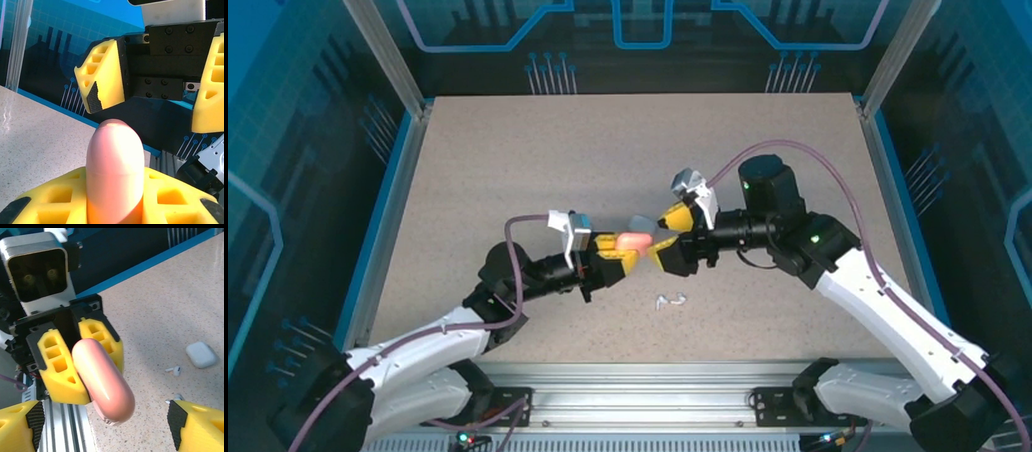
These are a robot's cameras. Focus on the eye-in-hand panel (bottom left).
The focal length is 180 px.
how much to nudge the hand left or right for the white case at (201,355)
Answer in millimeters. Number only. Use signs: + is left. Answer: -202
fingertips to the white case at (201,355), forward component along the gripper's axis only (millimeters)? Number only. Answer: 259
